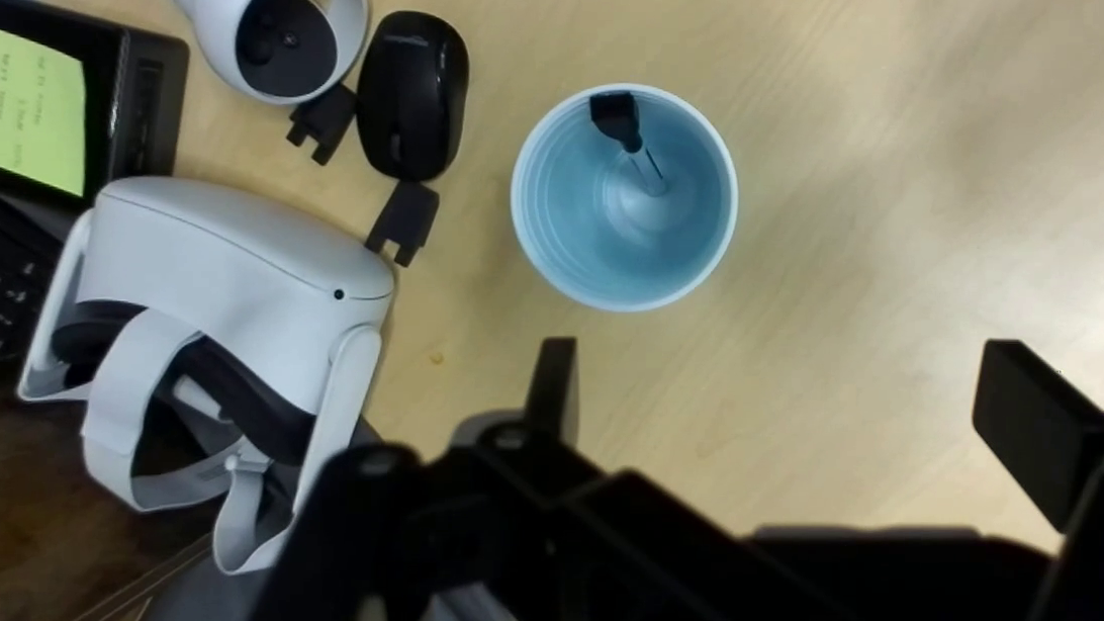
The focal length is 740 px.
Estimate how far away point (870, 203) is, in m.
0.410
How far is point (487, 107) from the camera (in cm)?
44.0
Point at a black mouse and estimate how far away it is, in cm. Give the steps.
Location: (411, 88)
Opposite edges: (400, 178), (422, 13)
Size in the image = √((422 − 400)² + (178 − 13)²) = 166 px
Real size ≈ 9.3 cm
Depth = focal length × real size / size in the image = 740 × 9.3 / 166 = 41.5 cm
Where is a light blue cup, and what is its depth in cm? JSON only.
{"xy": [623, 245], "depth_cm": 41.9}
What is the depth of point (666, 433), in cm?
44.4
